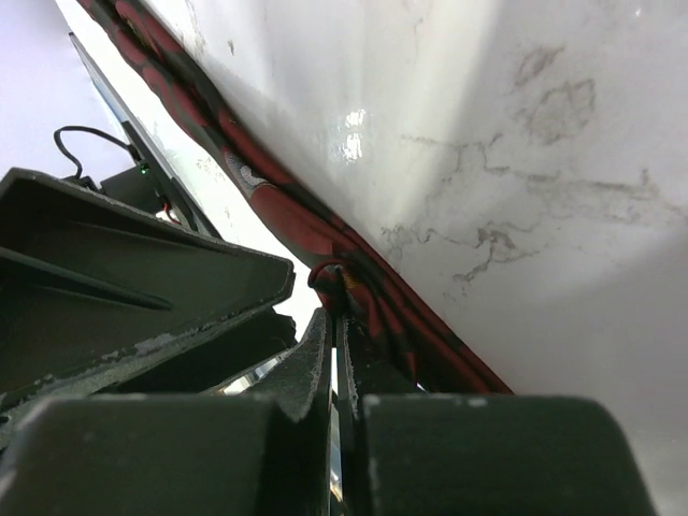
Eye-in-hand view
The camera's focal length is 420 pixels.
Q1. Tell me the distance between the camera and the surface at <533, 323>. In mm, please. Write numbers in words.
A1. eighty-four millimetres

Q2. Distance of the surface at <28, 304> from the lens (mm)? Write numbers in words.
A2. one hundred twelve millimetres

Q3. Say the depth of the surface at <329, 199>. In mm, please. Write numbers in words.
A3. one hundred thirty-seven millimetres

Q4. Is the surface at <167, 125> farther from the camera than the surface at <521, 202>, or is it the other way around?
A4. the surface at <167, 125>

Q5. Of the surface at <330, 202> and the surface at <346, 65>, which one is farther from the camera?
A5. the surface at <330, 202>

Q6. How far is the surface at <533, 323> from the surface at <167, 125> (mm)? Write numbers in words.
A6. three hundred fifteen millimetres

